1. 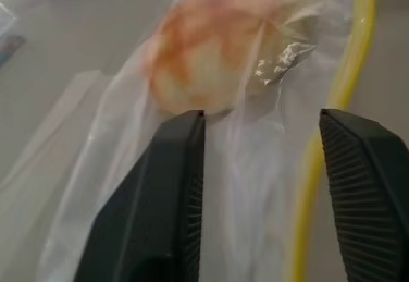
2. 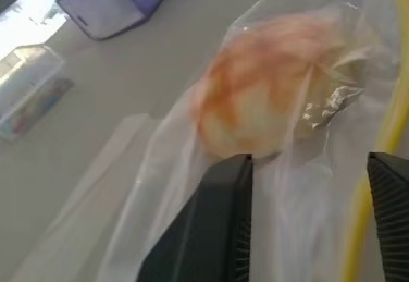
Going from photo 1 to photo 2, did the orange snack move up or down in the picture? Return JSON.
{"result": "down"}
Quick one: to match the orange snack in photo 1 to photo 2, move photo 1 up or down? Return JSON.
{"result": "down"}
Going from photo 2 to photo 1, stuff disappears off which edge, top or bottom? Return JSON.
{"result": "top"}
